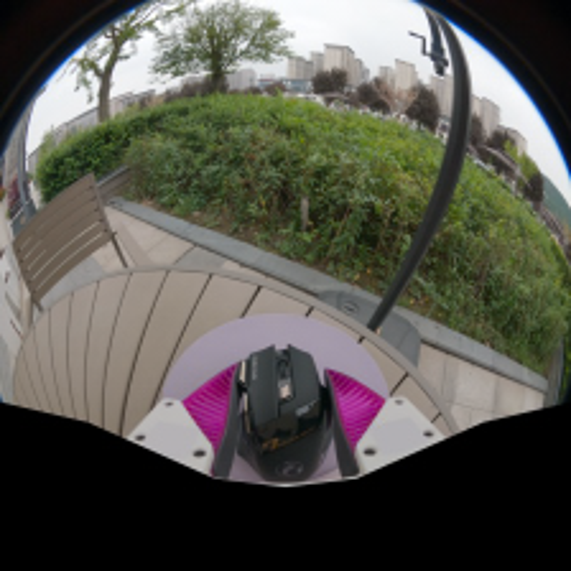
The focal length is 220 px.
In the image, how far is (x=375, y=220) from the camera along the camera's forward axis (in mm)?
1203

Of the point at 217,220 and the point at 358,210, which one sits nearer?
the point at 358,210

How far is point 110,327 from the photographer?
0.741 feet

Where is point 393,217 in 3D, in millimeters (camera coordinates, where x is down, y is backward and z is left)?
(-376, -1114, -608)

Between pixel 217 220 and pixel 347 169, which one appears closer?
pixel 347 169

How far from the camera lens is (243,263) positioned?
1385 millimetres

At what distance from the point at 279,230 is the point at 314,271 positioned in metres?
0.38

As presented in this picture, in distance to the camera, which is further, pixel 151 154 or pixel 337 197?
pixel 151 154

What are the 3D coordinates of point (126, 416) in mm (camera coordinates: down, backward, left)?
(142, -156, 171)

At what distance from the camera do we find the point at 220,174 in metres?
1.60

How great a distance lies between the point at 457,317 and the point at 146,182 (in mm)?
3043

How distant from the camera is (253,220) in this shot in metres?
1.62

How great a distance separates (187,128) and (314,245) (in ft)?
5.98

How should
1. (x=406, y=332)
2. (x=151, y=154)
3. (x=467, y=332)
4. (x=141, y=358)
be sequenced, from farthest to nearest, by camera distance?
(x=151, y=154), (x=467, y=332), (x=406, y=332), (x=141, y=358)

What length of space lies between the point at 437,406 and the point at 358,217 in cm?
116.1

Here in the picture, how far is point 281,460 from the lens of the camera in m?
0.10

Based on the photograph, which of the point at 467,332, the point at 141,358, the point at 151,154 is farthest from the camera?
the point at 151,154

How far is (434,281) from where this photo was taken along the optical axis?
1.19 metres

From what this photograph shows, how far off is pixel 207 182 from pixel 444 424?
2.02 m

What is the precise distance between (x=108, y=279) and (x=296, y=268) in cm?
114.7

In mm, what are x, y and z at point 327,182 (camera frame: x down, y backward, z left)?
(-616, -1229, -251)

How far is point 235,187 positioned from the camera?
1.52 m

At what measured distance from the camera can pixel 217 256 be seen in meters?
1.45
